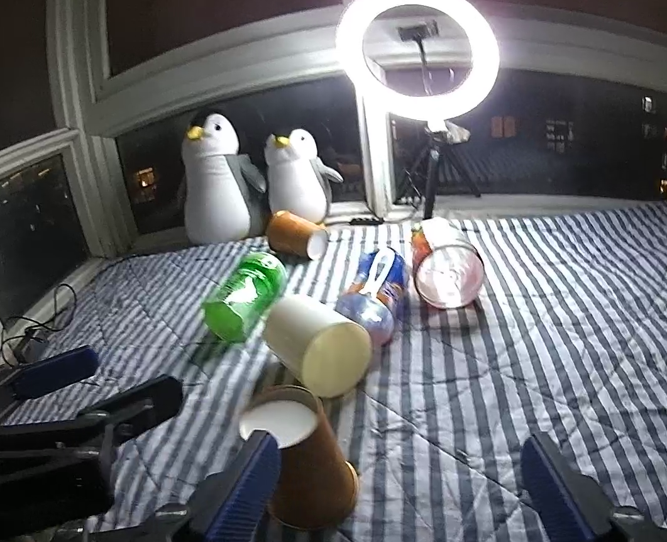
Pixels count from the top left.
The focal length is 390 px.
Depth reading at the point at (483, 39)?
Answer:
47.7 cm
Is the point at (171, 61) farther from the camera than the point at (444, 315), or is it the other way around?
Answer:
The point at (171, 61)
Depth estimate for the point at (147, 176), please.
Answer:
91.9 cm
